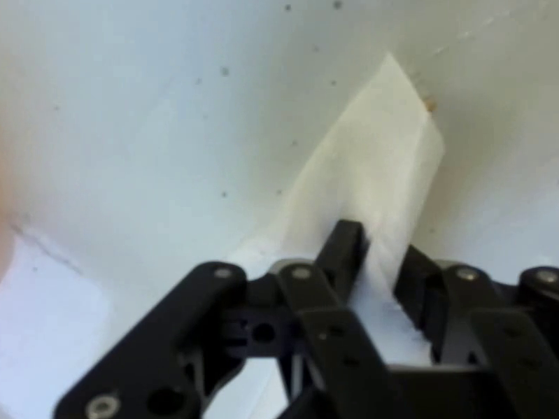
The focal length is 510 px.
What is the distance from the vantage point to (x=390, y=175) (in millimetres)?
154

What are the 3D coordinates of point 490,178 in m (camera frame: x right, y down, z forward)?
(0.070, -0.010, 0.174)

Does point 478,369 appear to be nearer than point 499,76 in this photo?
Yes

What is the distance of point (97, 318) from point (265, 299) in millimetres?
77

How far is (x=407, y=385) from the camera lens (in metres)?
0.088

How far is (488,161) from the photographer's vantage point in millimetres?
171

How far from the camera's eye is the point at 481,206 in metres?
0.177

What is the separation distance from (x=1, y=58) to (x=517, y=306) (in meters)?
0.144

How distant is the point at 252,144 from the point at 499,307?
80 millimetres

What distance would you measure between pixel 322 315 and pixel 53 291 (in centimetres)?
9.7

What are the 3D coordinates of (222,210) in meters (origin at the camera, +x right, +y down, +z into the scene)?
(-0.018, 0.000, 0.159)

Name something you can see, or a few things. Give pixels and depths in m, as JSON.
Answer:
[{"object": "thin white paper sheet", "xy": [371, 152], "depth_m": 0.155}]

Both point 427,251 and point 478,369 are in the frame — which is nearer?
point 478,369

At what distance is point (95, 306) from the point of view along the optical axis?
0.537ft

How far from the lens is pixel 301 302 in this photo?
0.112 m

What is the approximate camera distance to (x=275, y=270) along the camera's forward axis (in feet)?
0.420

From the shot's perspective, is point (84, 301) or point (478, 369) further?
point (84, 301)

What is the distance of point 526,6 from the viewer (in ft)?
0.509
